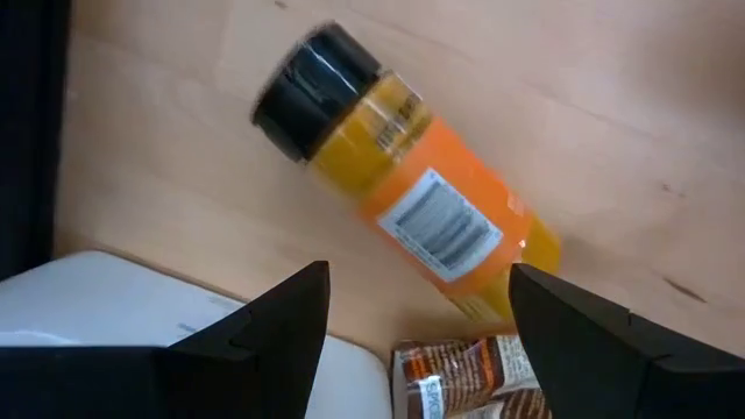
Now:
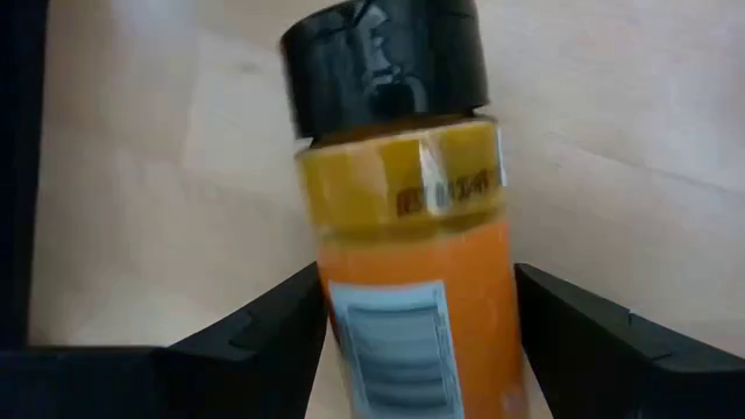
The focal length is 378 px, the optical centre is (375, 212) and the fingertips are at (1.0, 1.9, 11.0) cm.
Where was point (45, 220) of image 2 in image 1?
[72, 128]
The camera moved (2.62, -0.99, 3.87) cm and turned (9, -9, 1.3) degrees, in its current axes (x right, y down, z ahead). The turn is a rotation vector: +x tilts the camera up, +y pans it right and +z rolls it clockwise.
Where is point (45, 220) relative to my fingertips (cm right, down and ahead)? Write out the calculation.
In image 1: (72, 128)
Lens distortion: small
With the camera's turn undone = (72, 128) rotated by (-9, 9, -1.3) degrees = (163, 199)
Disparity in x = 163 - 45 = 118 px
Pixels from centre = 163 - 375 = -212 px
Depth = (focal length * move right - pixels from centre * move ahead) / disparity = (378 * 2.62 - (-212) * 3.87) / 118 = (990.36 - (-820.44)) / 118 = 1810.8 / 118 = 15.3 cm
Right of the camera: about -13.6 cm
Down from the camera: about 0.3 cm
From the fingertips = (right, down, depth) - fingertips = (-13.6, 0.3, 15.3) - (1.0, 1.9, 11.0) = (-14.6, -1.6, 4.3) cm
Between the fingers? no
